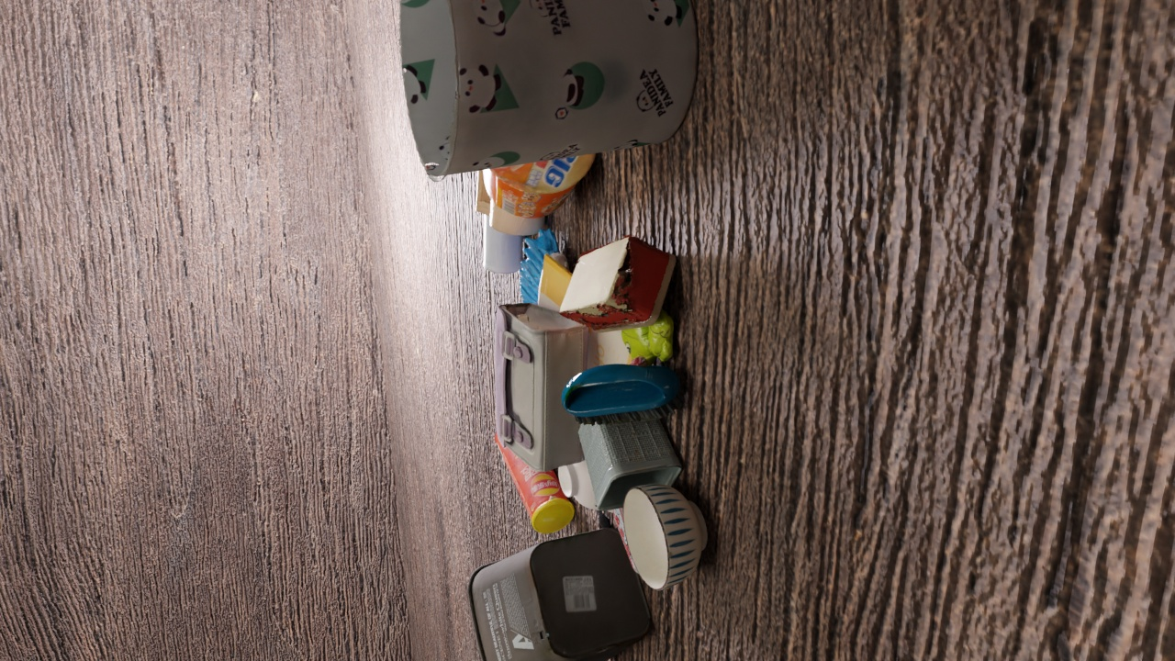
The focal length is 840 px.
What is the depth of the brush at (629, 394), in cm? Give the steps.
Edges: (561, 398), (683, 386)
Actual size parallel to the image plane ≈ 13.7 cm
Size in pixels = √((683 - 561)² + (398 - 386)²) = 123 px
Distance = focal length · actual size / size in pixels = 840 · 13.7 / 123 = 93.6 cm
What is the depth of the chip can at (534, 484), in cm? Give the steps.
Edges: (497, 435), (540, 533)
Actual size parallel to the image plane ≈ 17.9 cm
Size in pixels = √((540 - 497)² + (533 - 435)²) = 107 px
Distance = focal length · actual size / size in pixels = 840 · 17.9 / 107 = 140.5 cm
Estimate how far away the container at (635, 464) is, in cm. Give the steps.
Edges: (587, 469), (674, 449)
Actual size parallel to the image plane ≈ 10.8 cm
Size in pixels = √((674 - 587)² + (469 - 449)²) = 89 px
Distance = focal length · actual size / size in pixels = 840 · 10.8 / 89 = 101.9 cm
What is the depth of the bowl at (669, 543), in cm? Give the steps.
Edges: (663, 485), (663, 588)
Actual size parallel to the image plane ≈ 11.6 cm
Size in pixels = 588 - 485 = 103 px
Distance = focal length · actual size / size in pixels = 840 · 11.6 / 103 = 94.6 cm
